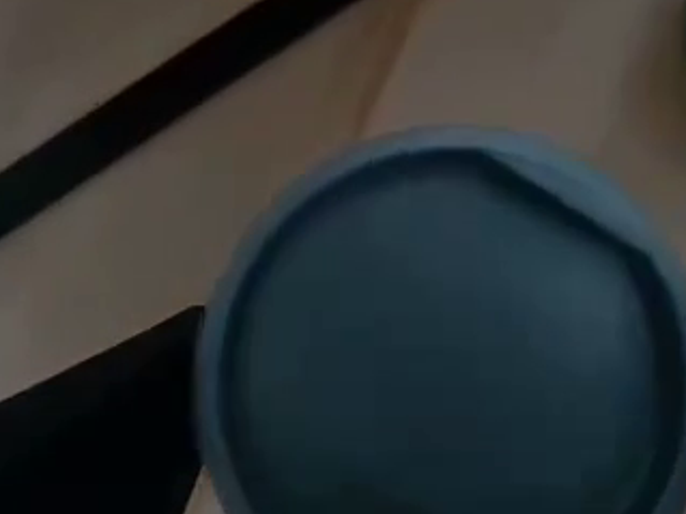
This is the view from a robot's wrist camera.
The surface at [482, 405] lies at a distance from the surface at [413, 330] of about 14 millimeters.
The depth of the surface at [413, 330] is 94 millimeters.
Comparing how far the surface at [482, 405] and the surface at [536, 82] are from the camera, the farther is the surface at [536, 82].
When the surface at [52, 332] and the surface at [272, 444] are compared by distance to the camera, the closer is the surface at [272, 444].
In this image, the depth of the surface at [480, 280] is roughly 93 millimeters.
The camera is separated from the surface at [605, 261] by 92 millimeters.
